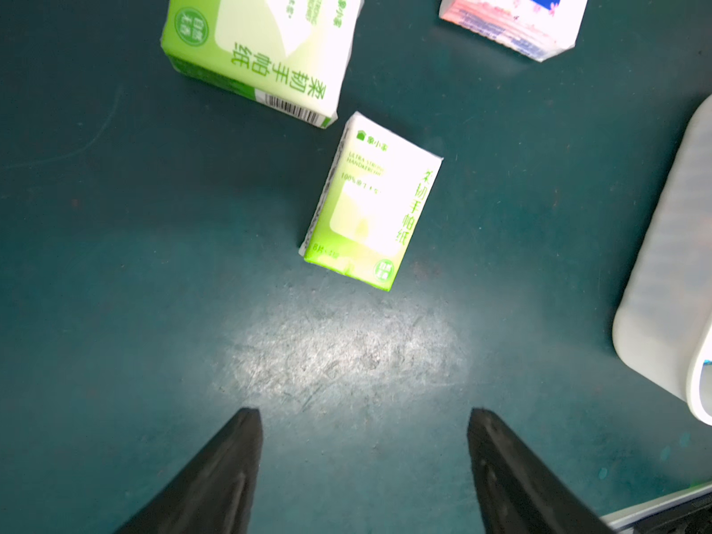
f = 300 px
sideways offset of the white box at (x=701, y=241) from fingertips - right: 22.2 cm
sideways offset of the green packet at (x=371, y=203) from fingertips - right: 0.2 cm
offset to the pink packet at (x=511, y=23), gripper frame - right: 7.6 cm, up: 12.1 cm and forward: 12.9 cm
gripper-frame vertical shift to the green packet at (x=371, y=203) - up: 4.4 cm
